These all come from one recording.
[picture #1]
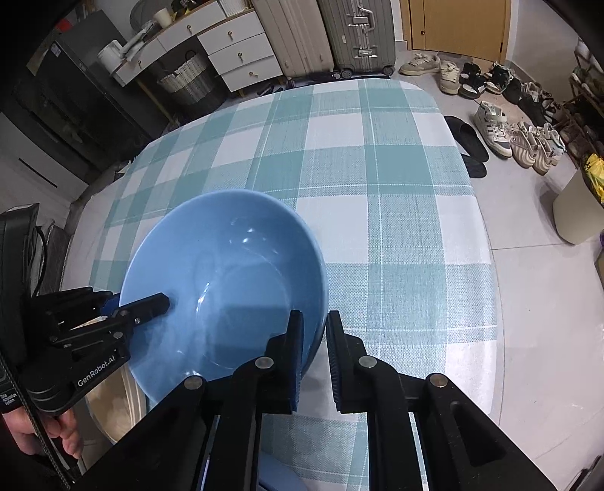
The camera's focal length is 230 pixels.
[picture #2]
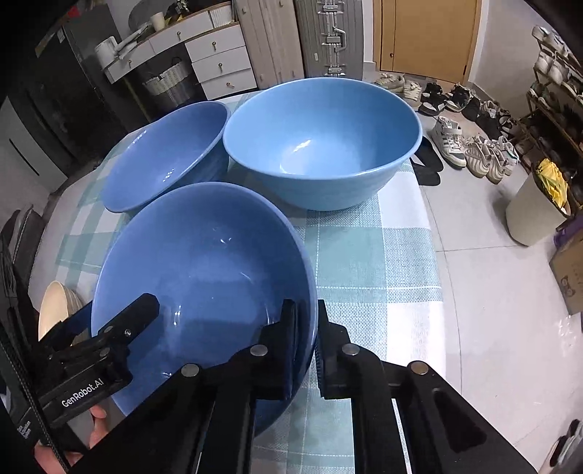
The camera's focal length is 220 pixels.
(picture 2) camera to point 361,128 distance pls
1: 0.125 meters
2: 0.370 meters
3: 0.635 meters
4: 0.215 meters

4: 0.215 meters

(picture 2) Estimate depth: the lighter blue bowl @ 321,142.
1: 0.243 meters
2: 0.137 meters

1: 0.243 meters

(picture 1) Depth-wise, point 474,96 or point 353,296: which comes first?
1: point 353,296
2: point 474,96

1: point 353,296

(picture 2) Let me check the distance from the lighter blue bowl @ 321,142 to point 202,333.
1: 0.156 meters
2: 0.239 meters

2: 0.239 meters

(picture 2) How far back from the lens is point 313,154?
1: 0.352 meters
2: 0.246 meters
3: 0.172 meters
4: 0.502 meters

2: 0.246 meters

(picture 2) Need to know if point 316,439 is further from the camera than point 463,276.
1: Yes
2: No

2: No

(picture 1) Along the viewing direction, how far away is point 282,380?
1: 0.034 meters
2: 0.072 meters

2: 0.072 meters

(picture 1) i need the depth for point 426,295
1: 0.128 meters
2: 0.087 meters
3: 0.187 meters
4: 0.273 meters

3: 0.187 meters

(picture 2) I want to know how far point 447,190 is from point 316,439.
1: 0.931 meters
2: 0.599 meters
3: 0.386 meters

1: 0.931 meters

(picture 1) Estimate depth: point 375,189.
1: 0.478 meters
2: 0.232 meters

2: 0.232 meters

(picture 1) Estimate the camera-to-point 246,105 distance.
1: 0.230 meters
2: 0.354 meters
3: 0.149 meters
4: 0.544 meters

2: 0.354 meters

